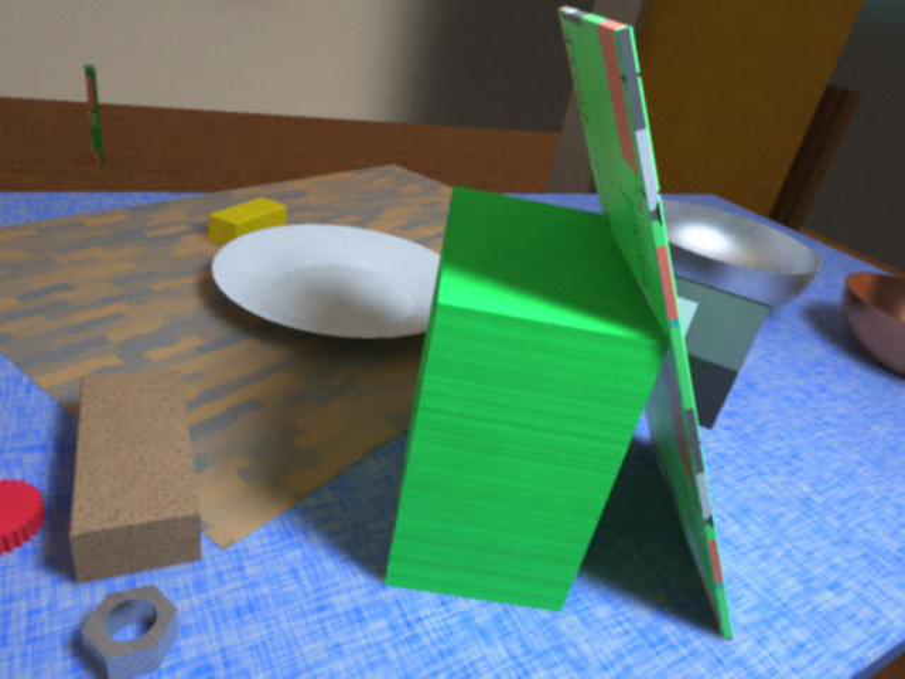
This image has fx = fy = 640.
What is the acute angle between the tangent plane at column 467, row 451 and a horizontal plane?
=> 90 degrees
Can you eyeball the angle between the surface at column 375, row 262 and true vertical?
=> 66 degrees
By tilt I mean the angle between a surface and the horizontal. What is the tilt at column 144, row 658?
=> 90 degrees
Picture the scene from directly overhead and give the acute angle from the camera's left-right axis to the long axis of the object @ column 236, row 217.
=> 67 degrees
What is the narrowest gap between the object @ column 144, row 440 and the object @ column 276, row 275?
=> 0.08 meters
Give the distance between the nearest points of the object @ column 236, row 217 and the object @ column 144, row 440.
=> 0.21 meters
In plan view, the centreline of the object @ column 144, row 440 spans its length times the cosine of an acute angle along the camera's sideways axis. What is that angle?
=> 66 degrees
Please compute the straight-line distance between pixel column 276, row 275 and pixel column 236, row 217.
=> 0.07 meters
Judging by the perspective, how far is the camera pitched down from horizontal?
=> 29 degrees
